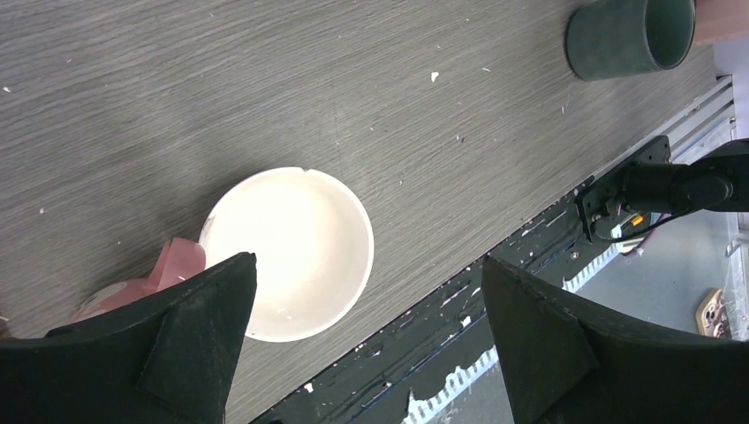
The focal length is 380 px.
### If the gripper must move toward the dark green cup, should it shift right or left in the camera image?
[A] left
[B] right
B

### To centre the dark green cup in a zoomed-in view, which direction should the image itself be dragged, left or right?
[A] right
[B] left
B

